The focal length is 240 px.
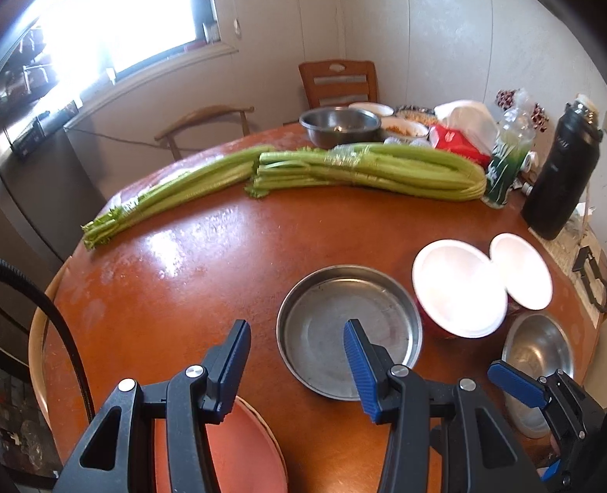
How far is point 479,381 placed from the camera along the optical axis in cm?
16.6

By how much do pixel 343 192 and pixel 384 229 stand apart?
0.094m

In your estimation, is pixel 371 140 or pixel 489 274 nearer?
pixel 489 274

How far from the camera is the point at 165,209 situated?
0.371 meters

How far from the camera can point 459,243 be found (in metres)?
0.217

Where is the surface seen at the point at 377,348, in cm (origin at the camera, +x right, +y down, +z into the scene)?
(3.1, 4.2, 8.8)

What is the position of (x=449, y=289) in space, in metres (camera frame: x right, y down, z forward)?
(0.165, 0.045, 0.229)

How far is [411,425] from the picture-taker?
0.048 meters

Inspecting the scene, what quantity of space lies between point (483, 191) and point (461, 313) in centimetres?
23.9

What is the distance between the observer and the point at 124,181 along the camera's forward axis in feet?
3.129

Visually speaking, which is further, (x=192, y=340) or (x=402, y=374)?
(x=192, y=340)

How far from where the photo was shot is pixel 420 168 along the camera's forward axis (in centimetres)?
32.3

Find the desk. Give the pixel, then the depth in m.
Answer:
(208, 272), 0.282 m

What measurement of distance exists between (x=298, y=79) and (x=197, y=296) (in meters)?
1.258

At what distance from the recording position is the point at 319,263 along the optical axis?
0.918 feet

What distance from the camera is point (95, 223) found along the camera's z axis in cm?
32.5

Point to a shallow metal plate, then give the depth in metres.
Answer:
(324,332), 0.222 metres

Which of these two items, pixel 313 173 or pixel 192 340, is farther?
pixel 313 173

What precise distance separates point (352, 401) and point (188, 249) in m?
0.282
